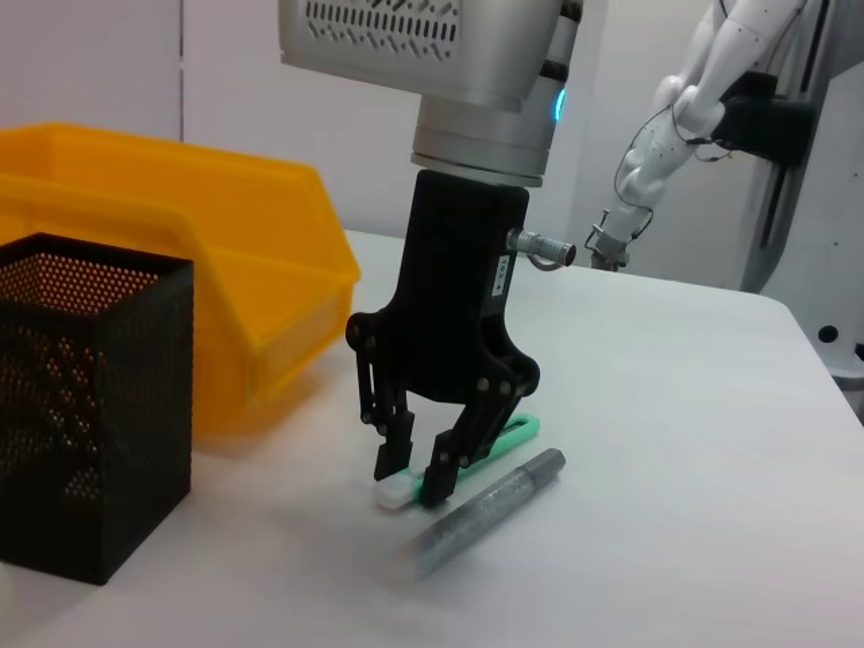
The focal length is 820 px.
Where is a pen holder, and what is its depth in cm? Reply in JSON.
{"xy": [95, 316], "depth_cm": 27.2}
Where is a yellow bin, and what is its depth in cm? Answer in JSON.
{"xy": [253, 219], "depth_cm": 49.9}
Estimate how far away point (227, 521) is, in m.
0.356
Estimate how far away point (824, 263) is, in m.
1.942
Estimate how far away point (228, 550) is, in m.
0.338
